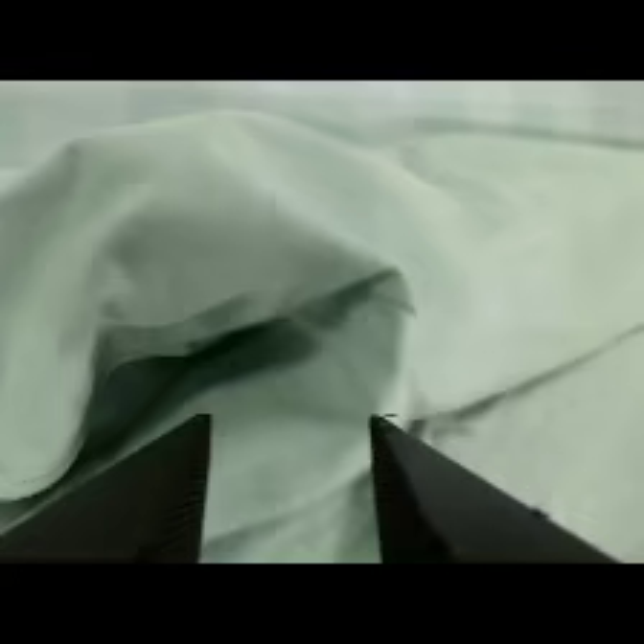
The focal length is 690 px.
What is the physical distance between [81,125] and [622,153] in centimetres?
34.8

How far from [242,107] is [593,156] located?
24.9cm

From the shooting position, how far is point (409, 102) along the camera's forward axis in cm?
34.9

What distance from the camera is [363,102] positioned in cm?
33.3

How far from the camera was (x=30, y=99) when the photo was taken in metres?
0.253

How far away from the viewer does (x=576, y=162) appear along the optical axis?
16.66 inches

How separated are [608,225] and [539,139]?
2.85 inches

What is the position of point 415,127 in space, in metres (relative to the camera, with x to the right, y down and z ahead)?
(0.059, -0.105, 0.353)

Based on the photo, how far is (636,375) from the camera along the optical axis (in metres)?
0.435

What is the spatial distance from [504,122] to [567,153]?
2.16 inches

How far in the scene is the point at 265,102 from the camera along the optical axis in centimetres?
30.4

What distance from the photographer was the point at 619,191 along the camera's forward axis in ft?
1.443

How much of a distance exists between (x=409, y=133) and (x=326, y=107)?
2.07 inches

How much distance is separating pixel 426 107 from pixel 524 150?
7.8 cm

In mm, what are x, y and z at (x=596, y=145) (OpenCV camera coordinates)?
(189, -120, 440)

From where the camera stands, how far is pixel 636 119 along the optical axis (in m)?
0.462

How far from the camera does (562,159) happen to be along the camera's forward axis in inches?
16.41

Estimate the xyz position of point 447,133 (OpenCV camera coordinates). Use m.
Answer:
(0.078, -0.106, 0.368)
